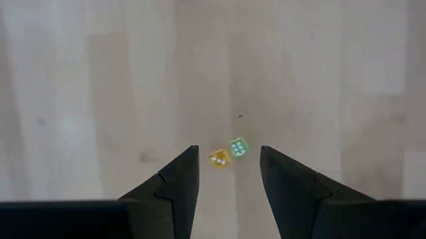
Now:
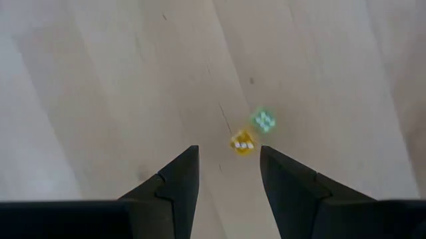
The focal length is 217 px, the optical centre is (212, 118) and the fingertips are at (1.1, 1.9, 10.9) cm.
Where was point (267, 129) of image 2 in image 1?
[238, 154]
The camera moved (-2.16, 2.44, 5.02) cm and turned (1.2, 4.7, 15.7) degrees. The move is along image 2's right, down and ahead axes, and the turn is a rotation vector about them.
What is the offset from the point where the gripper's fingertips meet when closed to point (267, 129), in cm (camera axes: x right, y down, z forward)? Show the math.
Match in image 1: (238, 154)
Lens distortion: small
With the camera's turn undone = (238, 154) rotated by (-1.2, -4.7, -15.7) degrees = (230, 152)
Disparity in x = 230 − 267 = -37 px
Pixels from centre = 230 − 212 = 18 px
Depth = (focal length × move right − pixels from centre × move ahead) / disparity = (217 × (-2.16) − 18 × 5.02) / (-37) = (-468.72 − 90.36) / (-37) = -559.08 / (-37) = 15.1 cm
Right of the camera = (x − centre x) × depth / focal length = (267 − 212) × 15.1 / 217 = 3.8 cm
Down from the camera = (y − centre y) × depth / focal length = (129 − 118) × 15.1 / 217 = 0.8 cm
Offset = (right, down, depth) − fingertips = (3.8, 0.8, 15.1) − (1.1, 1.9, 10.9) = (2.7, -1.1, 4.2) cm
Between the fingers? no
